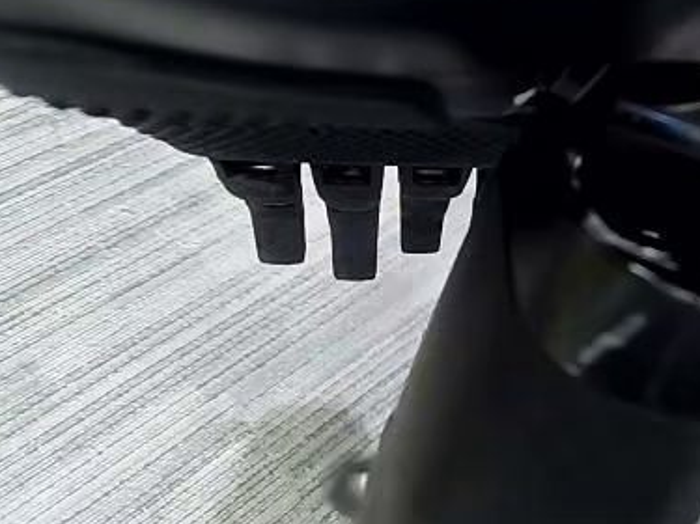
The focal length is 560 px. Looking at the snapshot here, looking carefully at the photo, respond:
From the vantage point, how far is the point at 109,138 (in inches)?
28.27

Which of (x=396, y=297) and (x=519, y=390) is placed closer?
(x=519, y=390)

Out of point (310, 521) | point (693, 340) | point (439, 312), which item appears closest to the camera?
point (693, 340)

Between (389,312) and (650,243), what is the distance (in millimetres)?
624

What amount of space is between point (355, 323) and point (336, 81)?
0.617 m

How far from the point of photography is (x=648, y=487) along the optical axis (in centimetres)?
5.9

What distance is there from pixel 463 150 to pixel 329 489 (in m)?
0.607

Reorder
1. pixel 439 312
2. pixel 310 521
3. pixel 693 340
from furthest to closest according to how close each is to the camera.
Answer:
pixel 310 521
pixel 439 312
pixel 693 340

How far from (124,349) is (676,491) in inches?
25.88

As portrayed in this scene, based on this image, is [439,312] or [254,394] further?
[254,394]

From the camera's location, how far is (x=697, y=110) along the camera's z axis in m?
0.056

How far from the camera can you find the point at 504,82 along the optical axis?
59mm

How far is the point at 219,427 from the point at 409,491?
1.930ft

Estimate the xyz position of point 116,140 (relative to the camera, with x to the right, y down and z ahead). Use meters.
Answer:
(-0.271, -0.144, 0.717)

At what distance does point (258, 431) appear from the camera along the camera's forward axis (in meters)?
0.638

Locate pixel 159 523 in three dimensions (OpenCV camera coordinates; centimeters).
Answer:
(-18.5, 26.0, 61.5)

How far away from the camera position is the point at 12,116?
728mm

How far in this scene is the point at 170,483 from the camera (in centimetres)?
62.4

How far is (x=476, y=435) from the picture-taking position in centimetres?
7.0

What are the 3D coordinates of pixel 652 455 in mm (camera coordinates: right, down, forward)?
(32, 21, 57)

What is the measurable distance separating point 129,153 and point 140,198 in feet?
0.197

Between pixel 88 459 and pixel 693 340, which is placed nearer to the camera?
pixel 693 340

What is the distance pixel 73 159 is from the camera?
71.1 cm
